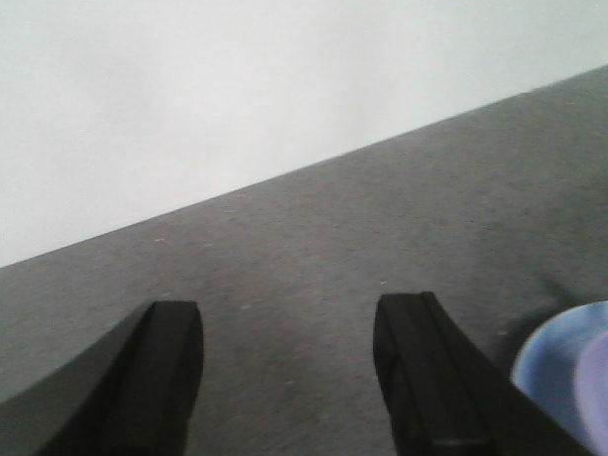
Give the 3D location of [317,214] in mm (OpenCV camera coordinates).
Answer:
(15, -14, 528)

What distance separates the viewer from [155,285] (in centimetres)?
47.6

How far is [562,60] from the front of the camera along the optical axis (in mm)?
650

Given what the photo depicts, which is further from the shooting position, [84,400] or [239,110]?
[239,110]

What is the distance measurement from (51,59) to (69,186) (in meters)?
0.128

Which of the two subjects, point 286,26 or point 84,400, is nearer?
point 84,400

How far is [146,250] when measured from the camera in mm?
508

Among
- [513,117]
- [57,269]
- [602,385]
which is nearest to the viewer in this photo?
[602,385]

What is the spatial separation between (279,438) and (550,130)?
47.4cm

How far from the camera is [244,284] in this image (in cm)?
47.0

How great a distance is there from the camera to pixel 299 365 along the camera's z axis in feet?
1.341

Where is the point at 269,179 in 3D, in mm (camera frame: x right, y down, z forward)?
(-41, -56, 573)

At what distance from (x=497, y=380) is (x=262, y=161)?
483 mm

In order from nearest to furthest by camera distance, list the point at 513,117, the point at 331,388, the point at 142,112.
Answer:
1. the point at 331,388
2. the point at 142,112
3. the point at 513,117

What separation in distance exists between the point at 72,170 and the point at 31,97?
0.080m

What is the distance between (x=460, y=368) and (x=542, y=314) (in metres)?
0.374

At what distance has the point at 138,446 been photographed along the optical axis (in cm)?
7.2

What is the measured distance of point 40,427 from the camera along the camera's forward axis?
6.7 cm

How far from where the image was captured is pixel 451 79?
1.942 ft

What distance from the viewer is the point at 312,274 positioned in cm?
47.3

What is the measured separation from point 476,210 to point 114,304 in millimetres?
372

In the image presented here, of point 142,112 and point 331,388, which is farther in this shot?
point 142,112

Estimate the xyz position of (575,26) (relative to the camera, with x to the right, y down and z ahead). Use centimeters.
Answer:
(34.0, -25.4, 61.8)
